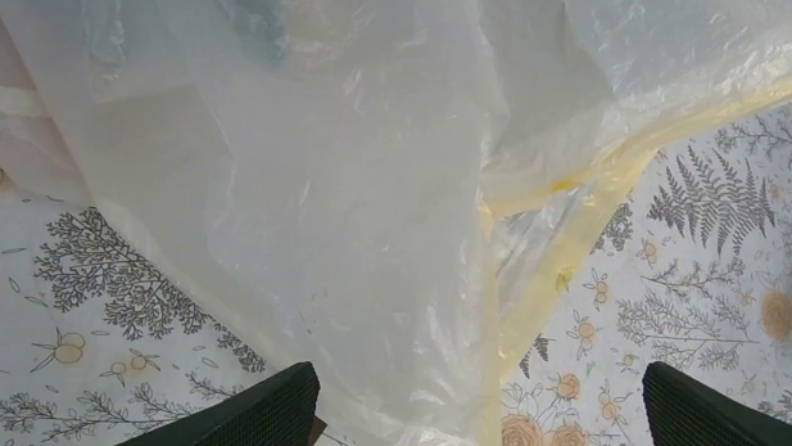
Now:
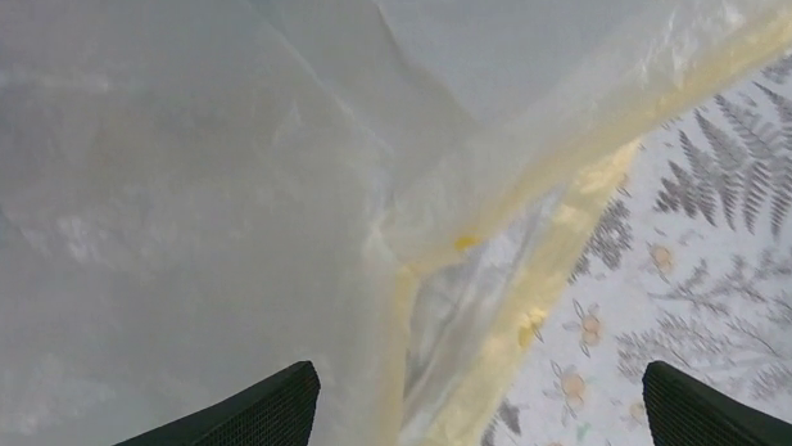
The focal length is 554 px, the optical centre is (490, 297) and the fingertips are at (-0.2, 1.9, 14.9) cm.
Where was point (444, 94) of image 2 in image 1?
[591, 71]
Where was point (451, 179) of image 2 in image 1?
[575, 133]
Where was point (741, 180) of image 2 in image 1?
[701, 210]
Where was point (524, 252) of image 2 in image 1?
[563, 222]
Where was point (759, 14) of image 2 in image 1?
out of view
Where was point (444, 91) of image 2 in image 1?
[592, 69]
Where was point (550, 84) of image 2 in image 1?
[669, 79]
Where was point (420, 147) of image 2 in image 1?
[550, 108]
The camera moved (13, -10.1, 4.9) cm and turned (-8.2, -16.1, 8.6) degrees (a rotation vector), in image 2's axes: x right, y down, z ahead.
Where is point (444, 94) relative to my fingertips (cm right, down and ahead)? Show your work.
In image 1: (591, 71)
Lens distortion: small
Corrected for the turn = (591, 71) rotated by (8.2, 16.1, -8.6) degrees = (731, -83)
Disparity in x = 731 - 444 = 287 px
Pixels from centre = 731 - 490 = 241 px
Depth = (focal length * move right - pixels from centre * move ahead) / disparity = (554 * 13 - 241 * 4.9) / 287 = (7202 - 1180.9) / 287 = 6021.1 / 287 = 21.0 cm
Right of the camera = (x - centre x) * depth / focal length = (444 - 490) * 21.0 / 554 = -1.7 cm
Down from the camera = (y - centre y) * depth / focal length = (94 - 297) * 21.0 / 554 = -7.7 cm
From the fingertips = (right, down, depth) - fingertips = (-1.7, -7.7, 21.0) - (-0.2, 1.9, 14.9) = (-1.5, -9.6, 6.1) cm
Is that point where the fingertips would close? no
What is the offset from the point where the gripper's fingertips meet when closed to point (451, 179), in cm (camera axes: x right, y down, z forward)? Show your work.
In image 1: (575, 133)
Lens distortion: small
Corrected for the turn = (575, 133) rotated by (8.2, 16.1, -8.6) degrees = (719, -2)
Disparity in x = 719 - 451 = 268 px
Pixels from centre = 719 - 490 = 229 px
Depth = (focal length * move right - pixels from centre * move ahead) / disparity = (554 * 13 - 229 * 4.9) / 268 = (7202 - 1122.1) / 268 = 6079.9 / 268 = 22.7 cm
Right of the camera = (x - centre x) * depth / focal length = (451 - 490) * 22.7 / 554 = -1.6 cm
Down from the camera = (y - centre y) * depth / focal length = (179 - 297) * 22.7 / 554 = -4.8 cm
From the fingertips = (right, down, depth) - fingertips = (-1.6, -4.8, 22.7) - (-0.2, 1.9, 14.9) = (-1.4, -6.7, 7.8) cm
Is that point where the fingertips would close? no
